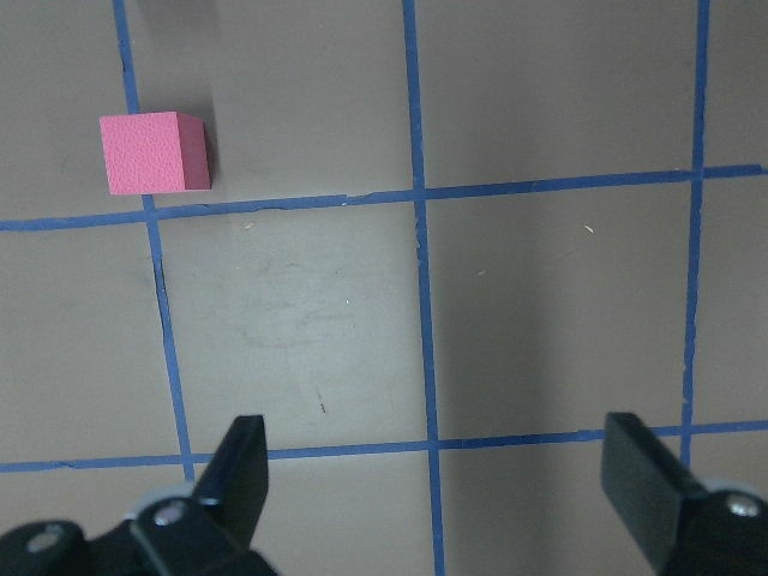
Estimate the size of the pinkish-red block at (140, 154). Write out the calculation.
True span ≈ 7.6 cm
Opposite edges: (105, 157), (204, 149)
Apparent span = √((204 - 105)² + (157 - 149)²) = 99 px
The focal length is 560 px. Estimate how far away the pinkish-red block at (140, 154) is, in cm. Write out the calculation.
Distance = focal length · true span / apparent span = 560 · 7.6 / 99 = 43.0 cm
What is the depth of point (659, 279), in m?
0.502
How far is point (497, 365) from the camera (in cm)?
52.2
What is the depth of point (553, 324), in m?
0.513
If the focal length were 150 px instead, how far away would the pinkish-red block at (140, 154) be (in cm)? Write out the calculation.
Distance = focal length · true span / apparent span = 150 · 7.6 / 99 = 11.5 cm
